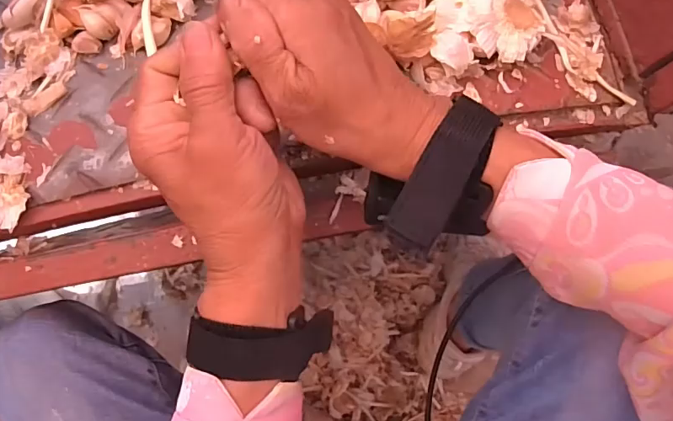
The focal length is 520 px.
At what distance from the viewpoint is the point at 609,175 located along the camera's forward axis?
0.21 metres

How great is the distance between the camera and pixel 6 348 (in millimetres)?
296

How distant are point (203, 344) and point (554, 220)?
0.545 feet

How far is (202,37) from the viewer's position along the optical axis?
0.21 metres

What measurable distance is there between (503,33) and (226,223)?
21.6cm

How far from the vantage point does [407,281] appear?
675 millimetres

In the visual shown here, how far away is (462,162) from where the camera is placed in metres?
0.21

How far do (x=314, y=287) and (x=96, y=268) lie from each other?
0.39 m

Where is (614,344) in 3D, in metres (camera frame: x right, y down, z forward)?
(0.166, 0.075, 0.269)

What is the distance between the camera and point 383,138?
8.59 inches

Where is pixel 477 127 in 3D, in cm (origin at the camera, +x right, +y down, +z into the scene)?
(6.1, -3.6, 21.7)

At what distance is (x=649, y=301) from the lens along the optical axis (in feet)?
0.68

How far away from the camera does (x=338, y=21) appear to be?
0.684 feet

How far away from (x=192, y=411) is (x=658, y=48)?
1.134ft

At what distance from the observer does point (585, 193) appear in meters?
0.21

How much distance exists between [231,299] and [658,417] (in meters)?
0.24

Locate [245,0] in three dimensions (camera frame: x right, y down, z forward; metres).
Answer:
(-0.037, -0.090, 0.207)
